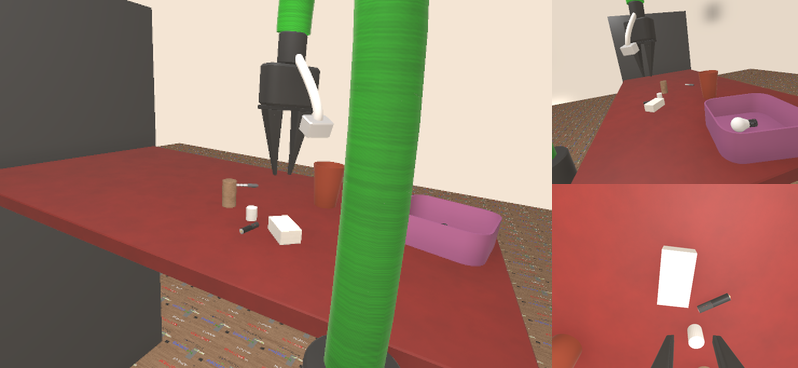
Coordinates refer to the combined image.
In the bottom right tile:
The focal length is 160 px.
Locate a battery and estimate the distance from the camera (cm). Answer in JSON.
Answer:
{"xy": [713, 303], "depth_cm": 20.6}

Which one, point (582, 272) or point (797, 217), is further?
point (582, 272)

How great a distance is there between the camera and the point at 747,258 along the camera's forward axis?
0.639 ft

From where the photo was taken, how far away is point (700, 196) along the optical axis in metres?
0.172

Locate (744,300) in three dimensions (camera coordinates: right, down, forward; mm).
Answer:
(94, 34, 215)

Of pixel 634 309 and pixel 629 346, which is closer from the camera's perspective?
pixel 634 309

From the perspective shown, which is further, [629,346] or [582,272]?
[629,346]

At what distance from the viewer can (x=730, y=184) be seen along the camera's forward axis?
16.8 cm

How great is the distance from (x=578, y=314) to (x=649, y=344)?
112mm

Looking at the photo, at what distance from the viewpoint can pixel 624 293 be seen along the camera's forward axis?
21.4 centimetres

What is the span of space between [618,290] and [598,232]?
7.7 cm

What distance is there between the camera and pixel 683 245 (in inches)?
7.50

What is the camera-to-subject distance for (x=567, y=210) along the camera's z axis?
0.586 ft

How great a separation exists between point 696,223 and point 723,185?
1.89 inches

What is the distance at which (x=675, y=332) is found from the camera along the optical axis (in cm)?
23.5

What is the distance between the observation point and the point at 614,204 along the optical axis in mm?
176

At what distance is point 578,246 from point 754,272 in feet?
0.727

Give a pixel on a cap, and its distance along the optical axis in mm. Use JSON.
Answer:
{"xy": [695, 336], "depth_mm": 206}

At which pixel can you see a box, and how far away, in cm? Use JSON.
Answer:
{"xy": [676, 276], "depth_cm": 17.6}

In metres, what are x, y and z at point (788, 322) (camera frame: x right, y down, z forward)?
(0.162, 0.067, 0.226)
